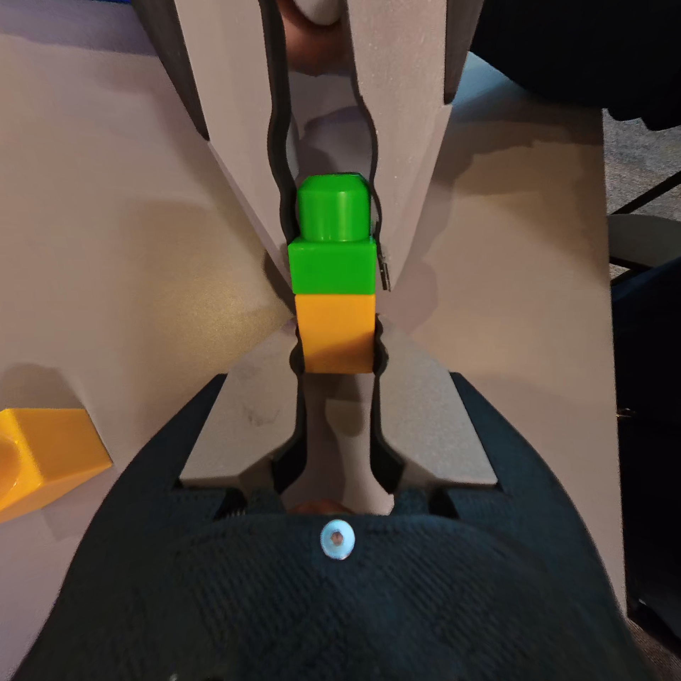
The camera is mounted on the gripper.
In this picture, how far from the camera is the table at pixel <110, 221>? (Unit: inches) approx. 6.4 inches
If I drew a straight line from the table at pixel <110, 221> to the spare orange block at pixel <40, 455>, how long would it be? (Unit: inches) approx. 5.0 inches
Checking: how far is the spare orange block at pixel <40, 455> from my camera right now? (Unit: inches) approx. 4.1 inches
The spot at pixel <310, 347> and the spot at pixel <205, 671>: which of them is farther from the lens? the spot at pixel <310, 347>
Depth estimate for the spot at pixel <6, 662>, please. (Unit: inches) approx. 4.5 inches
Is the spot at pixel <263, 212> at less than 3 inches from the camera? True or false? false
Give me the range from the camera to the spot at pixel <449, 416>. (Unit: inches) approx. 3.1 inches
